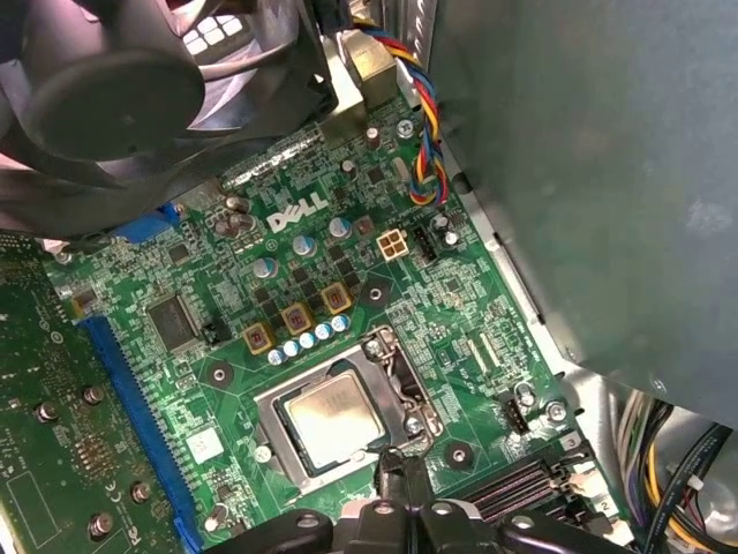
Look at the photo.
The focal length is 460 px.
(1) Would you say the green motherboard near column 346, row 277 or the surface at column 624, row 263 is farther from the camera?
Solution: The green motherboard near column 346, row 277
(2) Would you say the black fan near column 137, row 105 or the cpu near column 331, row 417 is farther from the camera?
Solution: The cpu
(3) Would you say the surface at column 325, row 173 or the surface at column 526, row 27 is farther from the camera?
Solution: The surface at column 325, row 173
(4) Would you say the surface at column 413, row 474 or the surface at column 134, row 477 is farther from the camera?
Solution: The surface at column 134, row 477
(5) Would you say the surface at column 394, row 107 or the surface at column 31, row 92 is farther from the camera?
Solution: The surface at column 394, row 107
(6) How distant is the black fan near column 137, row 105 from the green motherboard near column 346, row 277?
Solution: 111 mm
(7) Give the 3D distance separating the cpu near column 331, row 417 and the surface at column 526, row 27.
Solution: 150 mm
